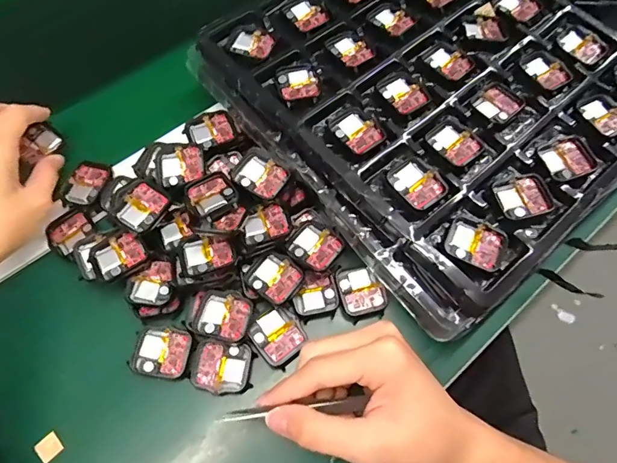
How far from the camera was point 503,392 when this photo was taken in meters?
0.547

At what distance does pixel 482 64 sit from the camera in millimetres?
390

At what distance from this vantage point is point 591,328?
104.6 cm

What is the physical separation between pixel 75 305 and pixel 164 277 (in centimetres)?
15.1

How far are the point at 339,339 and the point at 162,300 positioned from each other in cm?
14.5

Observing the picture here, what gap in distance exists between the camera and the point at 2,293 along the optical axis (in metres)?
0.392

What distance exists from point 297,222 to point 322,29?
19.0cm

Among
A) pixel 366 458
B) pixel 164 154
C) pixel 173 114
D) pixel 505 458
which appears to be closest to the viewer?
pixel 366 458

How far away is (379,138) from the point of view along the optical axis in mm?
356

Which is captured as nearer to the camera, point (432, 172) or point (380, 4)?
point (432, 172)

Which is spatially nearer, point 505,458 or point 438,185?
point 505,458

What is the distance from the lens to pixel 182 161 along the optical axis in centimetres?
37.2

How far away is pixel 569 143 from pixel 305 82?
22.5 cm

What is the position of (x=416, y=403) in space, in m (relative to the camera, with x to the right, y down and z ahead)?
(0.066, 0.105, 0.267)

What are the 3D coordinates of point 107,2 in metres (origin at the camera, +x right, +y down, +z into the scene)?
(-0.262, -0.298, 0.566)

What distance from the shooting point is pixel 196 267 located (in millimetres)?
333

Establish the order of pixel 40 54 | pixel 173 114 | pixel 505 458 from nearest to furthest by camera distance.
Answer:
1. pixel 505 458
2. pixel 173 114
3. pixel 40 54

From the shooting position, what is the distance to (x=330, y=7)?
424 mm

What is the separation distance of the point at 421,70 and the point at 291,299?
0.772ft

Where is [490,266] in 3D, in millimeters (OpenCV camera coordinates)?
(133, 25, 316)

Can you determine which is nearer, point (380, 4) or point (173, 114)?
point (380, 4)

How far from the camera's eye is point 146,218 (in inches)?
13.82

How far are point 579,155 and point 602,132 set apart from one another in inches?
1.56
